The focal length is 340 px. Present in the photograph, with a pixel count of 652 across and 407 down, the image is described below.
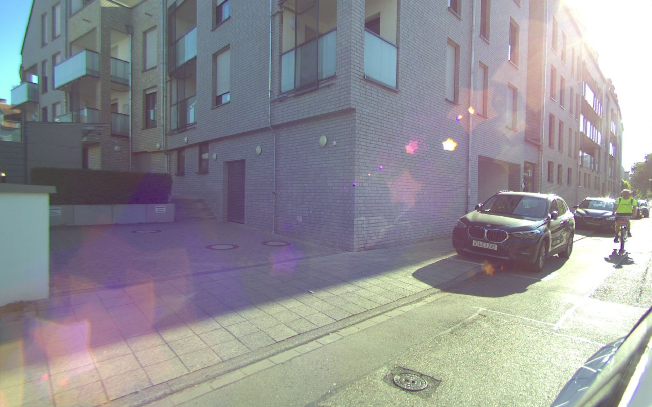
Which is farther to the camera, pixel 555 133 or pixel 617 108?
pixel 617 108

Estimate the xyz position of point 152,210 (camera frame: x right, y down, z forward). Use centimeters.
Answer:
(-576, 36, 1152)

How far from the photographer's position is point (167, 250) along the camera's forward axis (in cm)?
700

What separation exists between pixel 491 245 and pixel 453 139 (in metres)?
5.43

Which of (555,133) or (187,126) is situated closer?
(187,126)

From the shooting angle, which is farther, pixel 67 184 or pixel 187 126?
pixel 187 126

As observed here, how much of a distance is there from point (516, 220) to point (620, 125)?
54.6 m

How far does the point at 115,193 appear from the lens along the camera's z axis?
1092 cm

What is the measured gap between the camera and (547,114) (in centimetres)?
1997

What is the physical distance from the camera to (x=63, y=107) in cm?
1940

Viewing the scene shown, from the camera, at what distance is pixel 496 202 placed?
9.12 m

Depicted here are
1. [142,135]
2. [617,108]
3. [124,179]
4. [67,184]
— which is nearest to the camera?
[67,184]

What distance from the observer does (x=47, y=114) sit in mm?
21243

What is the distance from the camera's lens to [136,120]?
1784 centimetres

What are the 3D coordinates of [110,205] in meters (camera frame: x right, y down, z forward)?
(-6.67, 0.18, 10.65)

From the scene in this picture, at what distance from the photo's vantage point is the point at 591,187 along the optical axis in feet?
102

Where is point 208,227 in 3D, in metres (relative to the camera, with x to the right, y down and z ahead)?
(-3.48, 0.84, 10.39)

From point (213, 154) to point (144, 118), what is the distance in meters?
7.30

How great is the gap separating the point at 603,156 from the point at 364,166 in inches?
1601

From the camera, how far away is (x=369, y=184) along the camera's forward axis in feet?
27.4

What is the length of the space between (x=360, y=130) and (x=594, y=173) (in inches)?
1369

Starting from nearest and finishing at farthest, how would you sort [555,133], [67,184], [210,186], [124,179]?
1. [67,184]
2. [124,179]
3. [210,186]
4. [555,133]

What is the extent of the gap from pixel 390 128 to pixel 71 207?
31.1 ft
